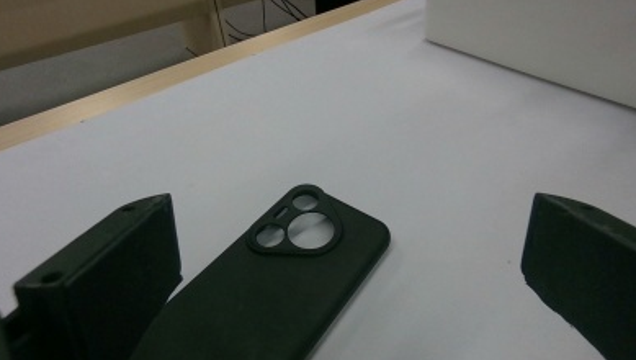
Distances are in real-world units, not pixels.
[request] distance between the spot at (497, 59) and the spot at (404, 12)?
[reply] 20.5 cm
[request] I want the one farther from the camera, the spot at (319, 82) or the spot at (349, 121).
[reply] the spot at (319, 82)
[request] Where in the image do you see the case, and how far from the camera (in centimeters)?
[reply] (278, 295), 19.1 cm
